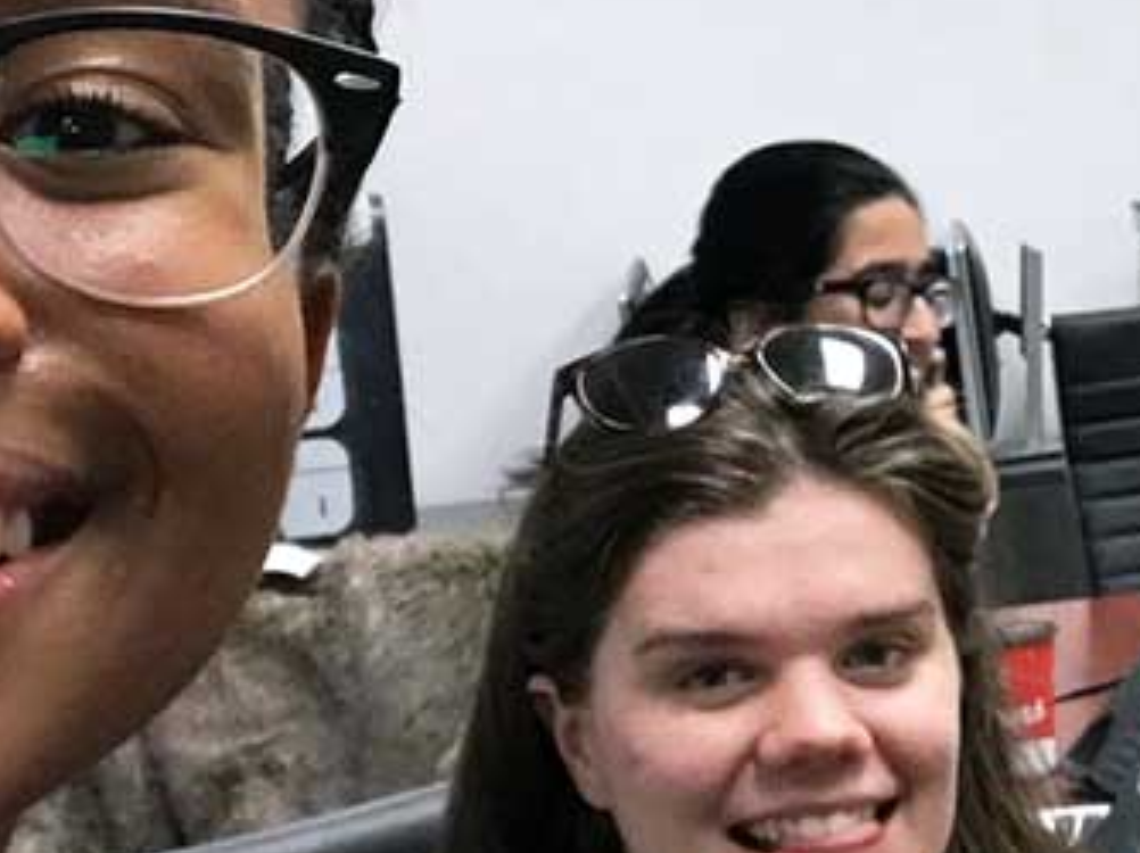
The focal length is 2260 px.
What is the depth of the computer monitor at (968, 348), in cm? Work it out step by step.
Opposite edges: (966, 227), (978, 438)
Actual size ≈ 32.6 cm
Size in the image = √((978 - 966)² + (438 - 227)²) = 211 px
Distance = focal length · actual size / size in the image = 2260 · 32.6 / 211 = 349.2 cm
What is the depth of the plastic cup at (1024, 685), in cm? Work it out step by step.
Opposite edges: (1026, 611), (1032, 781)
Actual size ≈ 18.4 cm
Size in the image = √((1032 - 1026)² + (781 - 611)²) = 170 px
Distance = focal length · actual size / size in the image = 2260 · 18.4 / 170 = 244.6 cm
